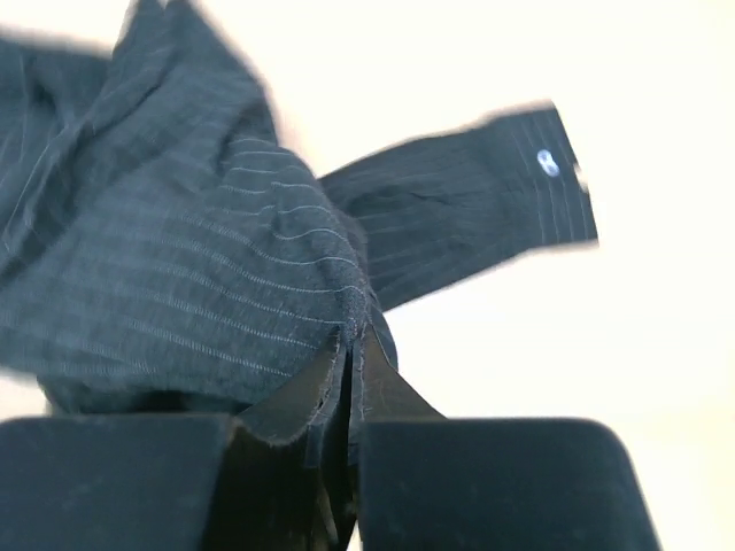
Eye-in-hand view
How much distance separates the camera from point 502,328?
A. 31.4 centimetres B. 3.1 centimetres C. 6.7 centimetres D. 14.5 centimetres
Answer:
A. 31.4 centimetres
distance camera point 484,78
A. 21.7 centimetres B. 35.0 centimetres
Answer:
B. 35.0 centimetres
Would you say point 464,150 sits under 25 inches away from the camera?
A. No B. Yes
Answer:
B. Yes
